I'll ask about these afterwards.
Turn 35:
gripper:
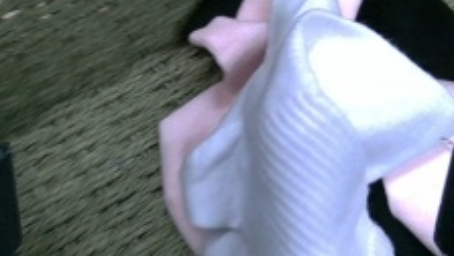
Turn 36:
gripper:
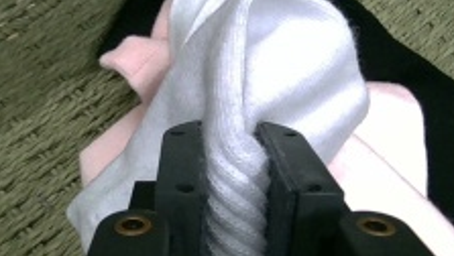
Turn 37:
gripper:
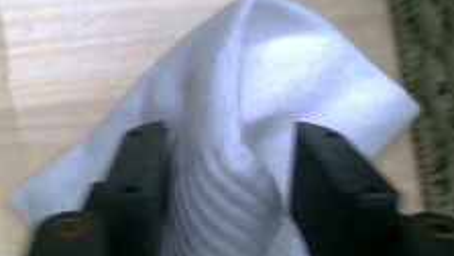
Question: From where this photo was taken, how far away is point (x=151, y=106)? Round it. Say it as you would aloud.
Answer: Twelve centimetres

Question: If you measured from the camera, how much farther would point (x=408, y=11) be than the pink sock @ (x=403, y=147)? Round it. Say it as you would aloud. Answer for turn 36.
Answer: Five centimetres

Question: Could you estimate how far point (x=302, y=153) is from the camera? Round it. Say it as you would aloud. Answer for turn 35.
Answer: Fifteen centimetres

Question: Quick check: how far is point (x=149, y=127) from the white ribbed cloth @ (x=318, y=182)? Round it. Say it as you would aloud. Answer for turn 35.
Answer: Ten centimetres

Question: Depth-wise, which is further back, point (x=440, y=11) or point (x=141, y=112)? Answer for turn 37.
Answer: Point (x=440, y=11)

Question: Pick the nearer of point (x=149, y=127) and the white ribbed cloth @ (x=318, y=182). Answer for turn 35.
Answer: The white ribbed cloth @ (x=318, y=182)

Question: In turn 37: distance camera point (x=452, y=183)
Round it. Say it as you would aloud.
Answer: Fourteen centimetres

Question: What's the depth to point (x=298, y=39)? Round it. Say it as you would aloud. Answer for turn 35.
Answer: Fifteen centimetres

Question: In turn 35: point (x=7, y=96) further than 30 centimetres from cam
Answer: No

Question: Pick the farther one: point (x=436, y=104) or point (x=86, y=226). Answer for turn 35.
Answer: Point (x=86, y=226)

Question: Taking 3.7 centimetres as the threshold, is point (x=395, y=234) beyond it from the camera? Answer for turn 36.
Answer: Yes

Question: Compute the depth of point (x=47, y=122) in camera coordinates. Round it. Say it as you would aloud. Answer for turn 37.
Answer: Thirteen centimetres

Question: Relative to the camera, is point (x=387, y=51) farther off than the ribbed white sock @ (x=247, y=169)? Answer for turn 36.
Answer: Yes

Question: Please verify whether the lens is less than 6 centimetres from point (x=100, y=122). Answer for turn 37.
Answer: No

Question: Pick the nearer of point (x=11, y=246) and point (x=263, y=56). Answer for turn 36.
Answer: Point (x=263, y=56)

